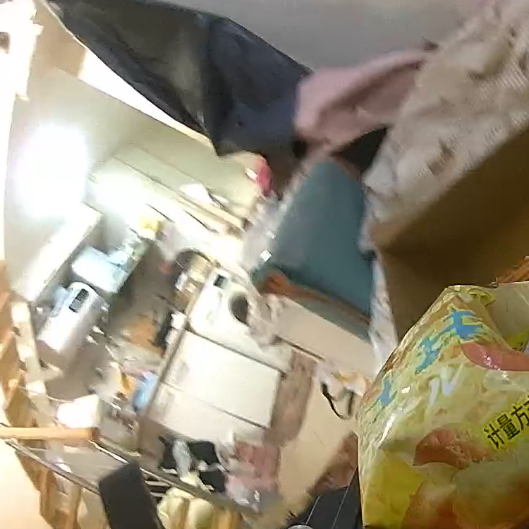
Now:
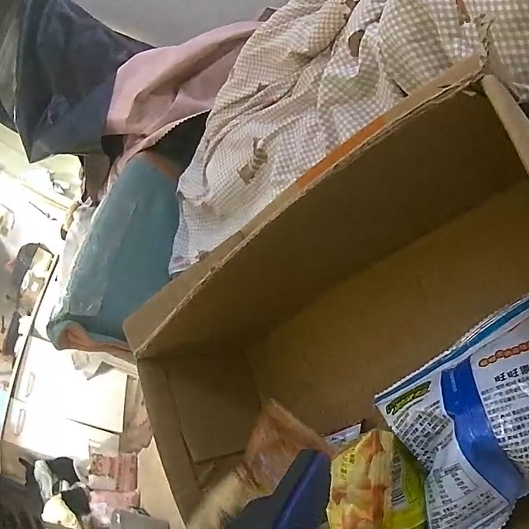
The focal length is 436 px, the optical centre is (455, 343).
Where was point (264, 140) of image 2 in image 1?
[450, 140]
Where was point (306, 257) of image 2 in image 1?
[521, 173]
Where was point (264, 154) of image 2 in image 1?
[450, 151]
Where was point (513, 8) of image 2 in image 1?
out of view
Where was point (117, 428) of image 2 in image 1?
[264, 422]
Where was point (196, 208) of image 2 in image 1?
[385, 199]
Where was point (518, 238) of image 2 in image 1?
out of view
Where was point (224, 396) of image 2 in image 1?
[440, 291]
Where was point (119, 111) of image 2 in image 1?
[305, 120]
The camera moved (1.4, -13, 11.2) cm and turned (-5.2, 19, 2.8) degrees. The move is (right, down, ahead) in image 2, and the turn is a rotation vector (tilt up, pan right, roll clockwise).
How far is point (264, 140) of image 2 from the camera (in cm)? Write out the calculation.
Match in image 1: (450, 140)
Lens distortion: too large to triangulate
Estimated depth ≈ 52.1 cm
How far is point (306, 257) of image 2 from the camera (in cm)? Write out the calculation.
Match in image 1: (521, 173)
Lens distortion: too large to triangulate
Estimated depth ≈ 22.2 cm
